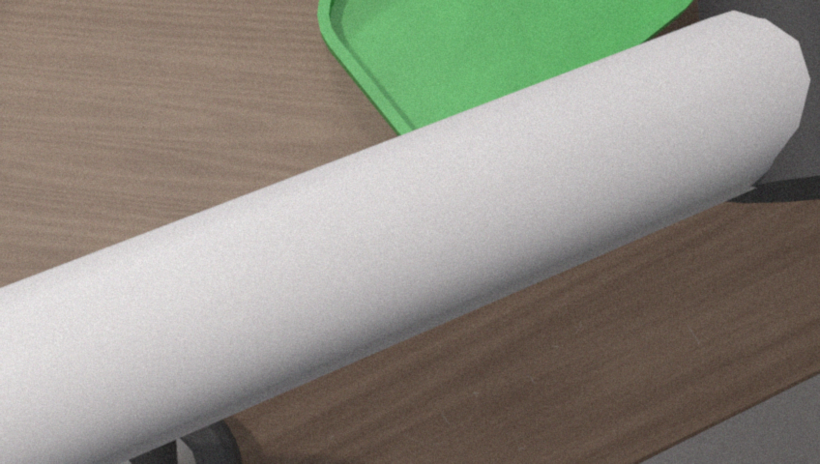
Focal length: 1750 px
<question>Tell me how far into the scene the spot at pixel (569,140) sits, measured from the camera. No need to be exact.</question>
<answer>426 mm or so.</answer>
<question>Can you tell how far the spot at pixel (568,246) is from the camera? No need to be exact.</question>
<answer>Around 430 mm.</answer>
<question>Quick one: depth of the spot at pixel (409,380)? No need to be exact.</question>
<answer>Estimated at 813 mm.</answer>
